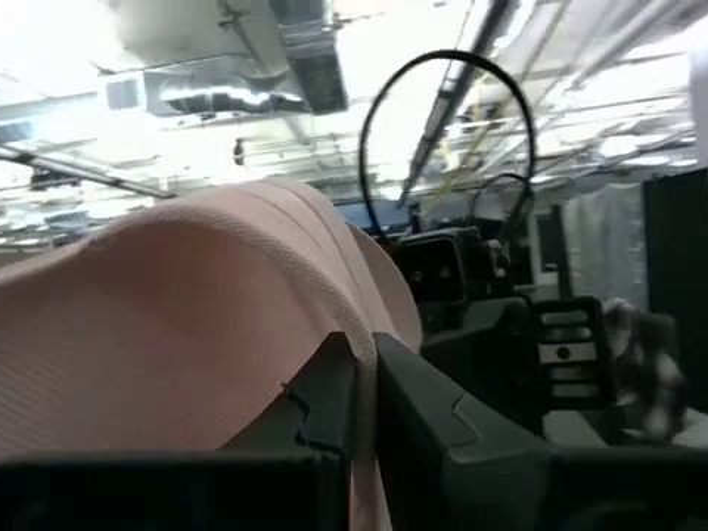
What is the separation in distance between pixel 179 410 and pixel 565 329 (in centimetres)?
25.9

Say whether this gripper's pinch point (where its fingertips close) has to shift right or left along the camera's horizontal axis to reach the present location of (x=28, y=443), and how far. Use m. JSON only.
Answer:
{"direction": "left", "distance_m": 0.081}

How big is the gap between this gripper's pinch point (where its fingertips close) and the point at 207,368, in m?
0.052

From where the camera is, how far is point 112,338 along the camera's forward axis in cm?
12.3

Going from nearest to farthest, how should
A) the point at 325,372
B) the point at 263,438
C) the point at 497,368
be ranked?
the point at 263,438 < the point at 325,372 < the point at 497,368

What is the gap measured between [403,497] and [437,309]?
26.6cm

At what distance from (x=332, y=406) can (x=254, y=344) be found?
72 mm

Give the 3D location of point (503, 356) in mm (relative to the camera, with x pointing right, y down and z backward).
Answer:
(87, 54, -290)

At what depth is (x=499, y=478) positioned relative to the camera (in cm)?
4.5

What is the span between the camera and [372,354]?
0.304ft

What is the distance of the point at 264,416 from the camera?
2.57 inches

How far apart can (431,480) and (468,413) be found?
0.036ft

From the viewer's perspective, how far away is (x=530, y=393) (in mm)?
299

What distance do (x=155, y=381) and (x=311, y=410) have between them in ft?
0.269

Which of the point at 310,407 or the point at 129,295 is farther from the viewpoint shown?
the point at 129,295

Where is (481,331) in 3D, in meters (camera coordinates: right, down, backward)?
(0.073, 0.038, -0.283)

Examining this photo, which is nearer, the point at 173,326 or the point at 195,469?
the point at 195,469

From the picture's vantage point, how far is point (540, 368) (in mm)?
306

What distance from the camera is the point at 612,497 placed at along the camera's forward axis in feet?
0.122

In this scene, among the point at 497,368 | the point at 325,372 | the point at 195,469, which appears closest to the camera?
the point at 195,469

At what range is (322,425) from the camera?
0.063 m

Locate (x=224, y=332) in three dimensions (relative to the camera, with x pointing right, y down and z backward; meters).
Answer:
(-0.038, 0.019, -0.136)

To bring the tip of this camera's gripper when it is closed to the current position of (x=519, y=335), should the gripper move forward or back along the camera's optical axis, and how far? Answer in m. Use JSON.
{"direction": "forward", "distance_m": 0.189}

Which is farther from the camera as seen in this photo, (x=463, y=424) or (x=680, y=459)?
(x=463, y=424)

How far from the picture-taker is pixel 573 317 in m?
0.318

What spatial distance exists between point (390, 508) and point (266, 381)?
0.064 metres

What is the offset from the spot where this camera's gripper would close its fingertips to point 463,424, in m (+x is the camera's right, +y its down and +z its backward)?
(0.014, 0.001, 0.045)
